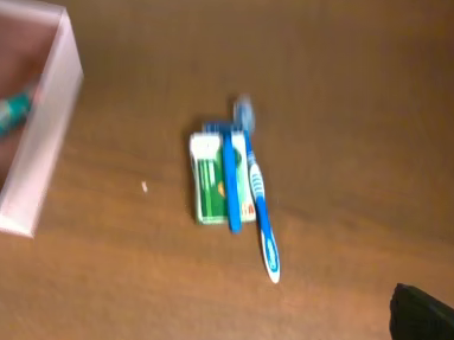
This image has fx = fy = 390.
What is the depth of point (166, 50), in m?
0.46
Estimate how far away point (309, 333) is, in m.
0.36
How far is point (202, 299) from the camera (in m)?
0.36
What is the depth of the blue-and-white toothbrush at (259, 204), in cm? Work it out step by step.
Actual span ≈ 19.2 cm
Opposite edges: (240, 97), (273, 281)
Span in pixels = √((273 − 240)² + (281 − 97)²) = 187 px
Depth = focal length × actual span ÷ span in pixels = 390 × 19.2 ÷ 187 = 40.0 cm
